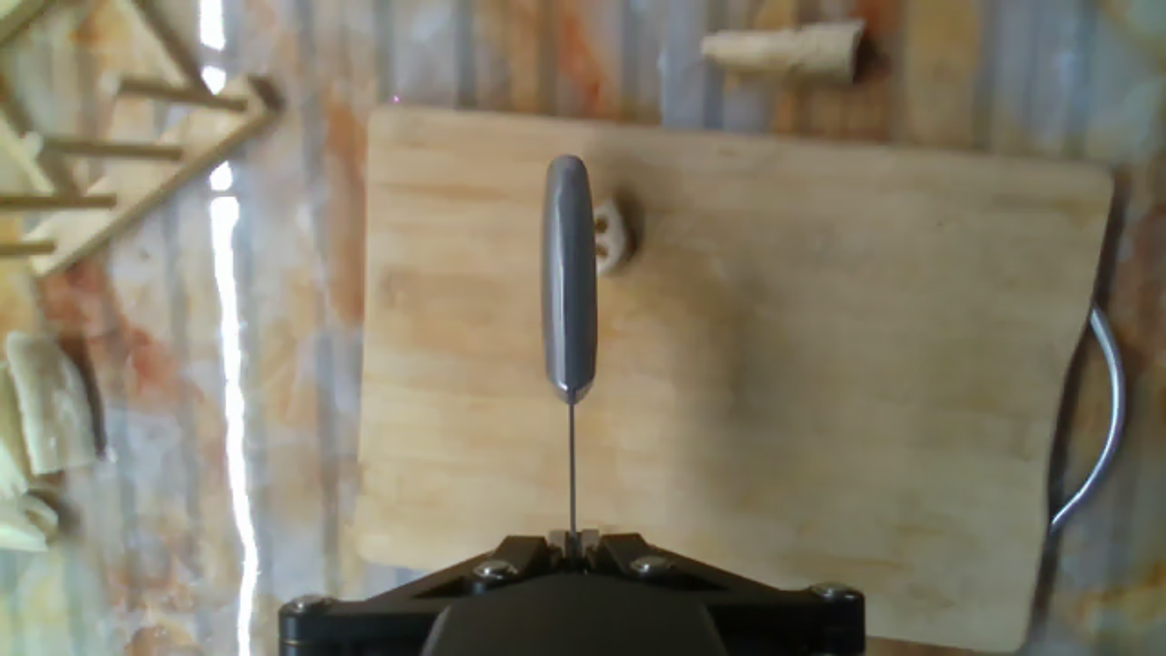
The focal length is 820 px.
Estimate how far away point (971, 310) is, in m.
0.375
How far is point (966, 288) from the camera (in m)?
0.373
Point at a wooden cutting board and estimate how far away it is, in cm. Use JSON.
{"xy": [844, 307], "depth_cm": 38.1}
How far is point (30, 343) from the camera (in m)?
0.438
